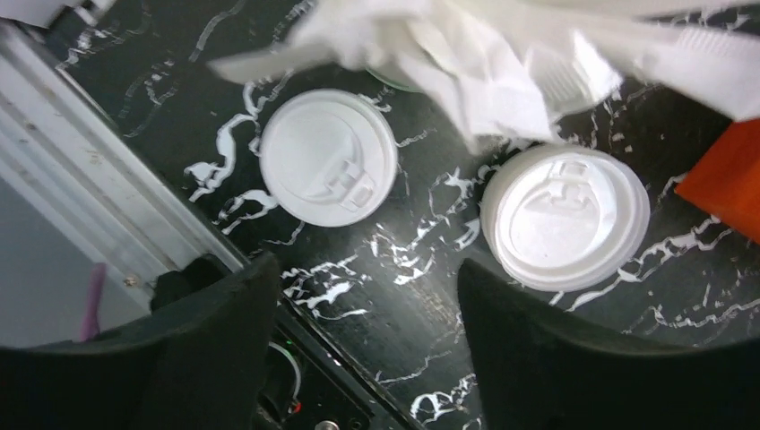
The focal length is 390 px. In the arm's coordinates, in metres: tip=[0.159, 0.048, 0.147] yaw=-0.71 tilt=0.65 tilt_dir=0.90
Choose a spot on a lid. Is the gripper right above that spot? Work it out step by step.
Lid: at (328, 142)
Where the gripper would land: (374, 207)
Gap right in the image ≈ -0.029 m
Gap up in the image ≈ 0.043 m
Image right, in the arm's axes = (cos(yaw), sin(yaw)) = (cos(-0.71), sin(-0.71)) = (0.758, -0.652)
Image up, in the arm's axes = (-sin(yaw), cos(yaw)) = (0.652, 0.758)
Move = gap right × image right + gap up × image up = -0.029 × (0.758, -0.652) + 0.043 × (0.652, 0.758) = (0.006, 0.052) m
Goal = tip + move = (0.159, 0.048) + (0.006, 0.052) = (0.165, 0.100) m
Length of the move = √(0.006² + 0.052²) = 0.052 m
Lined up (within 0.02 m)? 0.052 ≥ 0.02, so no
